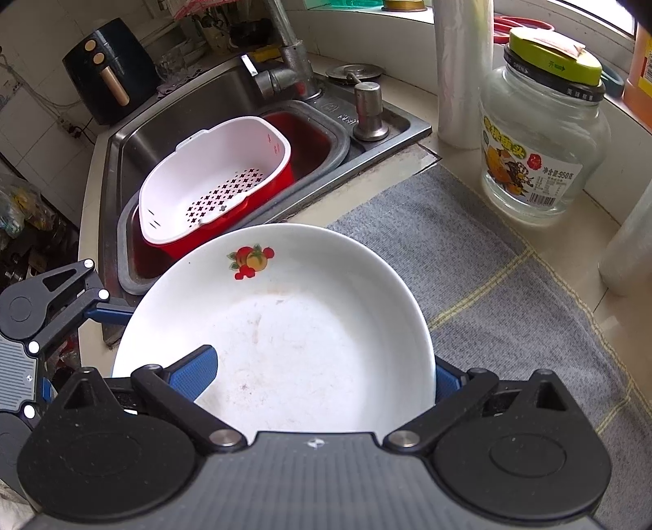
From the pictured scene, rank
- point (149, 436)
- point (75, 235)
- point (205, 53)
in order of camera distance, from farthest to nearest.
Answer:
point (75, 235)
point (205, 53)
point (149, 436)

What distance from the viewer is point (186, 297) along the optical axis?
6.73 inches

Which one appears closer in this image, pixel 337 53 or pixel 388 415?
pixel 388 415

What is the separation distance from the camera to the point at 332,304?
0.519 feet

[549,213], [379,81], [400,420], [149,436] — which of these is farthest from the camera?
[379,81]

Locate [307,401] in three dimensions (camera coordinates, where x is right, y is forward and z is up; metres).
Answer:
(-0.004, 0.140, -0.060)

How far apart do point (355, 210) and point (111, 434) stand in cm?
24.4

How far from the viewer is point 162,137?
0.640 meters

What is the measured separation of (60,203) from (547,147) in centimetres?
200.0

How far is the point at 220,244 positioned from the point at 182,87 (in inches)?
27.41

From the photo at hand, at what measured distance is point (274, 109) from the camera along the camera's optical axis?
1.346 ft

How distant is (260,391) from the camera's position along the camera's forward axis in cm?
14.9

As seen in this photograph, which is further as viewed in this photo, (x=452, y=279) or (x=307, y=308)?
(x=452, y=279)

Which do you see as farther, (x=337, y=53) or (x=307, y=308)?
(x=337, y=53)

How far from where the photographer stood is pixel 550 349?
0.159 m

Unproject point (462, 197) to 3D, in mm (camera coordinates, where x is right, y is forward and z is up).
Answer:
(129, 237, 73)

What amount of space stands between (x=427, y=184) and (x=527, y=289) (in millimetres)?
129

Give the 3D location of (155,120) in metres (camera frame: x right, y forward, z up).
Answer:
(-0.402, 0.605, 0.400)

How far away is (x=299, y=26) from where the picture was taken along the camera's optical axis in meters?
0.459

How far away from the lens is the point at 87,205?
1.457 feet

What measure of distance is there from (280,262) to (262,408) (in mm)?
81

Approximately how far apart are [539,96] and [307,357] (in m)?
0.222

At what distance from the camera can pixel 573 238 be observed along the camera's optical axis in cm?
19.3
